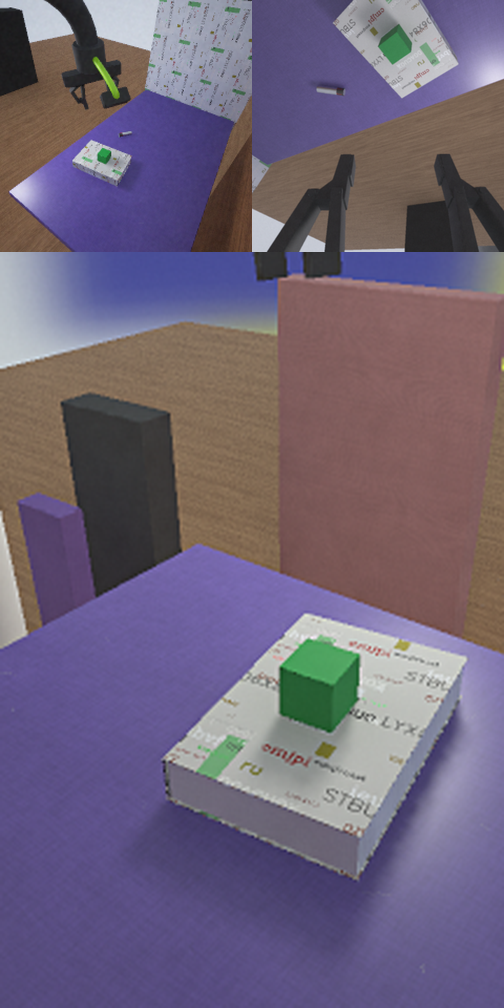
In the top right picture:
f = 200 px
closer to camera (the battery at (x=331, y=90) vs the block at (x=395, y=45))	the block
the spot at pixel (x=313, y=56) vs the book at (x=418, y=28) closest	the book at (x=418, y=28)
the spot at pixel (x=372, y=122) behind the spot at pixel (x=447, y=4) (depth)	22.2cm
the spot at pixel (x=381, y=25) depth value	33.5cm
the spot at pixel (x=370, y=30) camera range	34.4cm
